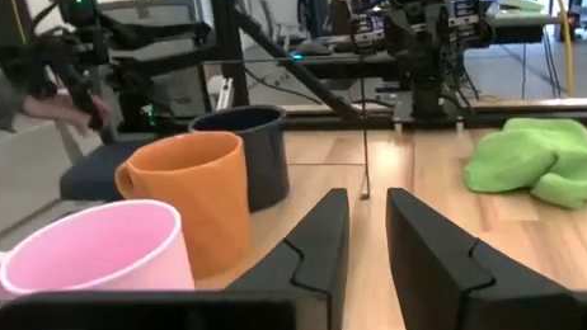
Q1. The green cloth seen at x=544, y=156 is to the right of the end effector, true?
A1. yes

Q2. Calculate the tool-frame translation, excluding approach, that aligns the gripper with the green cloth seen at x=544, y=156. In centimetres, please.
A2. right 23.7 / down 14.1

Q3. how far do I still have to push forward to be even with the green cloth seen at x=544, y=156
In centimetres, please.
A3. 35.2

